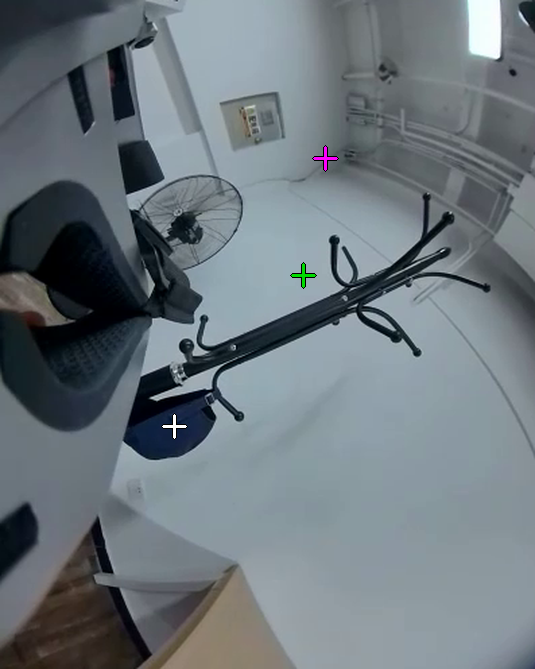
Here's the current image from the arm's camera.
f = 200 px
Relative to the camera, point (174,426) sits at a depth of 380 millimetres.
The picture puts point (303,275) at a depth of 1300 millimetres.
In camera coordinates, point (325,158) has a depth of 1982 millimetres.
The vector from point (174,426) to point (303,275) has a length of 1167 millimetres.
